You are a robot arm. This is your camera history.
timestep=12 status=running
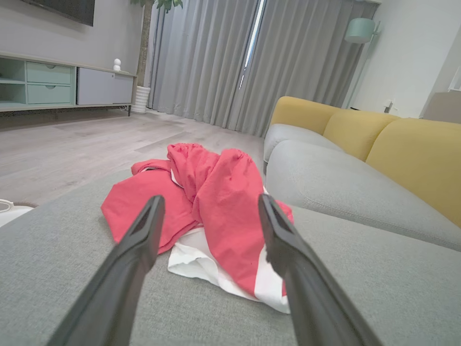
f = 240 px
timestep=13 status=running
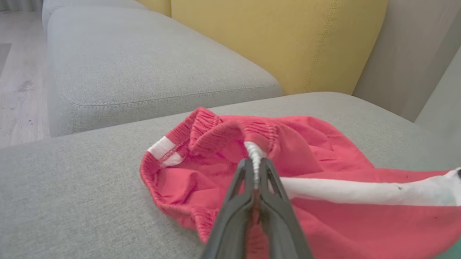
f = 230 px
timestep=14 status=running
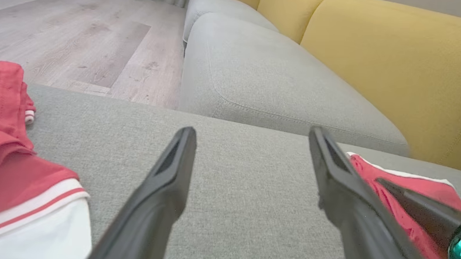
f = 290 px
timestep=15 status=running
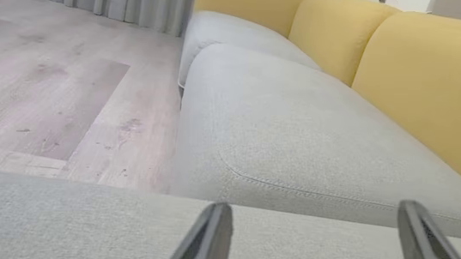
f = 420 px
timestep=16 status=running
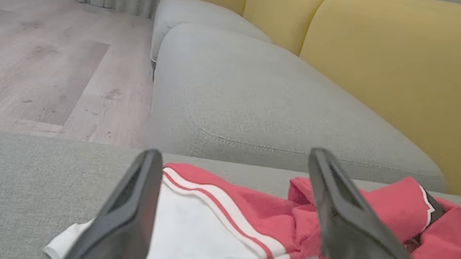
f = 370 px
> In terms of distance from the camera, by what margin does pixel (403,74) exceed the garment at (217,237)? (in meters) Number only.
0.73
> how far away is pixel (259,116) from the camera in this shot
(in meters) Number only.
0.67
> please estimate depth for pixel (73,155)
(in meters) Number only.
0.35
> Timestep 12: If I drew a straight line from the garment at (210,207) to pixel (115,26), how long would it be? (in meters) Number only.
3.16
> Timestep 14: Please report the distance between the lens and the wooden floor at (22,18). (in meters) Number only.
1.50
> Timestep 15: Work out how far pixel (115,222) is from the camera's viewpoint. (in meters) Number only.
0.32
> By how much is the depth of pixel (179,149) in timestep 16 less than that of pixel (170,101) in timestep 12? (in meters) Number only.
3.15
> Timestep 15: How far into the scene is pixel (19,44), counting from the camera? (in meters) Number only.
2.12
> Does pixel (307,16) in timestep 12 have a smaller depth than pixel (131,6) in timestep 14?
no
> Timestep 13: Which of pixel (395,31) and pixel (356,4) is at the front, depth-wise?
pixel (356,4)
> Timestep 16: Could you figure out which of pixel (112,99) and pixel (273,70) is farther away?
pixel (112,99)
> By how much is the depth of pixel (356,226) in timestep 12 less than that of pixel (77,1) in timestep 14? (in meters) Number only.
1.67
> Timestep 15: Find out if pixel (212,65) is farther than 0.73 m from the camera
yes
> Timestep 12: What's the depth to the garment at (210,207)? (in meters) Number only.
0.26
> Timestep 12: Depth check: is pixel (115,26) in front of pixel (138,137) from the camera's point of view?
no
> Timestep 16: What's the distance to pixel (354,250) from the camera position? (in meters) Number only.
0.09
